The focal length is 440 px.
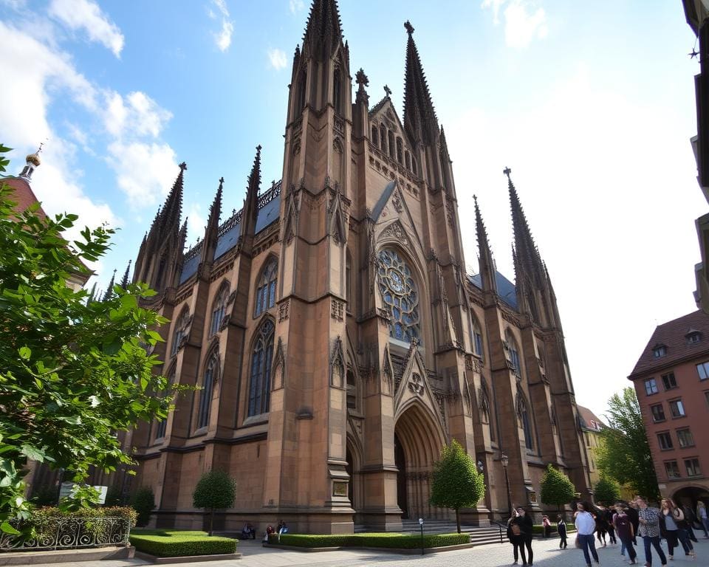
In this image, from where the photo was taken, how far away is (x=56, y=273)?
523cm

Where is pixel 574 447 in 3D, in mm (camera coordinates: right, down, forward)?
(18592, 13842, 37219)

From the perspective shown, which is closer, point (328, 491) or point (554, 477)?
point (328, 491)

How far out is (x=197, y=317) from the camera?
2872 cm

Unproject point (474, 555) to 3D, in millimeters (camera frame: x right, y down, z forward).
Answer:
(3937, 8928, 14430)

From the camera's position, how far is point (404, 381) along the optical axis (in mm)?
23203

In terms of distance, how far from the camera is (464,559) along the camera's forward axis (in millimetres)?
13320

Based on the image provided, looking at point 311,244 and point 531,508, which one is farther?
point 531,508

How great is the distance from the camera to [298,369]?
19500mm

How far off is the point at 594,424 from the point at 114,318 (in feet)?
261

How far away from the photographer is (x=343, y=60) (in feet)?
99.6

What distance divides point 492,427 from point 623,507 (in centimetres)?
1829

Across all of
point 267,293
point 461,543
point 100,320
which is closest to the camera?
point 100,320

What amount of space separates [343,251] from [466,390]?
37.2 ft

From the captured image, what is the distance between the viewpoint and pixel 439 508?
2341 cm

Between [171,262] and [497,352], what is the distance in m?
27.0

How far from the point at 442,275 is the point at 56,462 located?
2809 centimetres

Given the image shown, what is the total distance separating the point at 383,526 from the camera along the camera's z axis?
60.5 feet

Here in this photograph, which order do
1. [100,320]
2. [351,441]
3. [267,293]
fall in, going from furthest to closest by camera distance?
[267,293] → [351,441] → [100,320]

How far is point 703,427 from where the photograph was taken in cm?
3538

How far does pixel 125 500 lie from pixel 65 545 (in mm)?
18289

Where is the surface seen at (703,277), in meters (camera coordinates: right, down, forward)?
(13.20, -0.24, 16.64)

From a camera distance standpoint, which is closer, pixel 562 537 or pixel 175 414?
pixel 562 537
